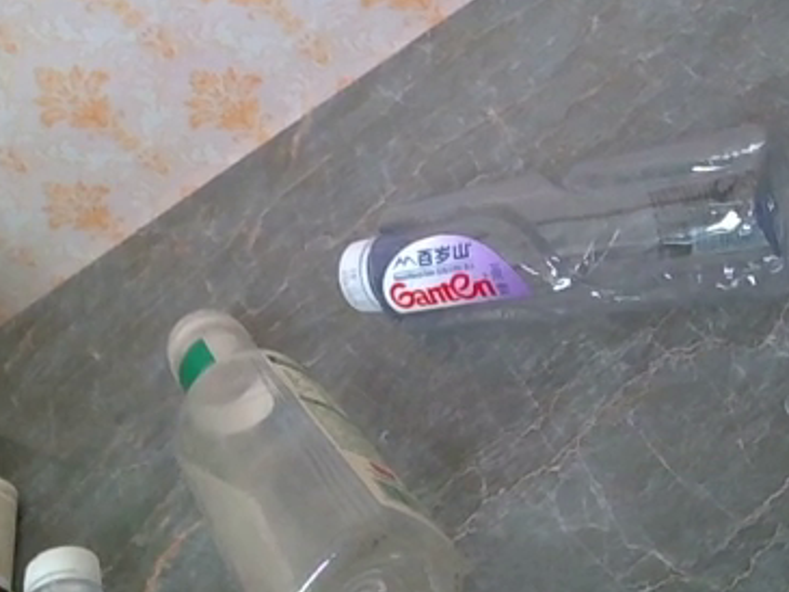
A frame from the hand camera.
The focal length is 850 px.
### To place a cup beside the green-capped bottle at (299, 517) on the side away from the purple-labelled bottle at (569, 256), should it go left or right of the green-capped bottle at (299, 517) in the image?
Left.

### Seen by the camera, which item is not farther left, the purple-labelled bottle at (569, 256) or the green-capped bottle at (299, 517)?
The purple-labelled bottle.

